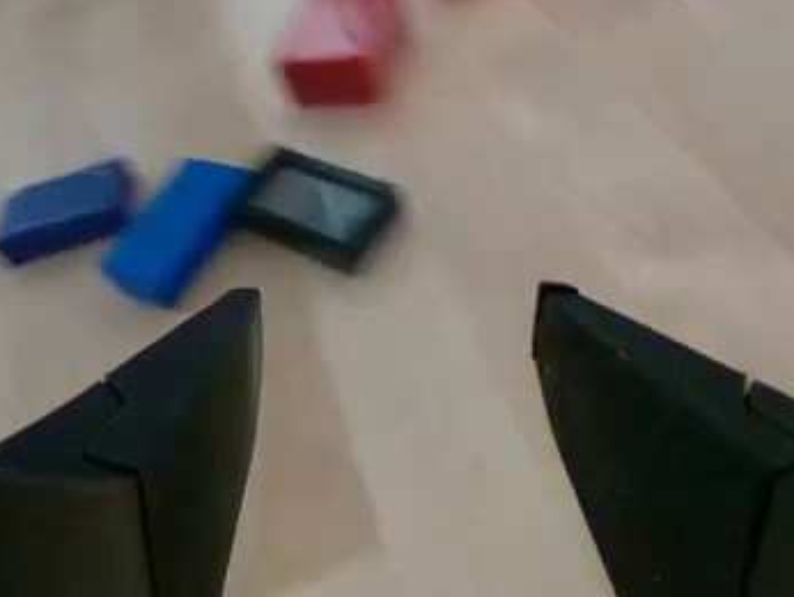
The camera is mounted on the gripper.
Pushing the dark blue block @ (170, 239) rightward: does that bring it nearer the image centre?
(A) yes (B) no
A
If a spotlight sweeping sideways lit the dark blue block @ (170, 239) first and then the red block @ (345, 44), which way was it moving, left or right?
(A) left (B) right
B
